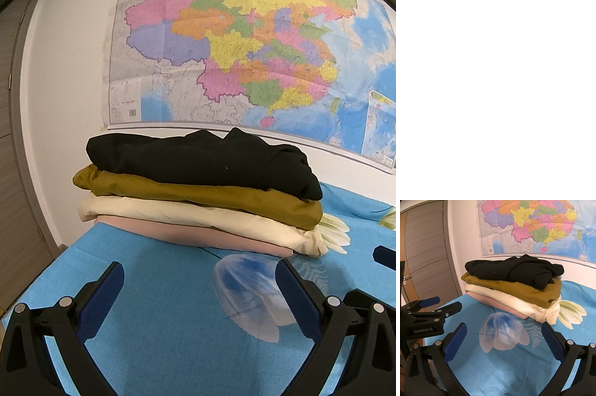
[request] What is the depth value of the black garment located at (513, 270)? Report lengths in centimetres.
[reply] 23.9 cm.
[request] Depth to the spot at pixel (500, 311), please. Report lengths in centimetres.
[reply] 29.5 cm.
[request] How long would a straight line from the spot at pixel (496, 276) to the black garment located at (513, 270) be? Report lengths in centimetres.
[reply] 6.1 cm.
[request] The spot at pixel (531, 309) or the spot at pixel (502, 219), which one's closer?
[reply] The spot at pixel (531, 309).
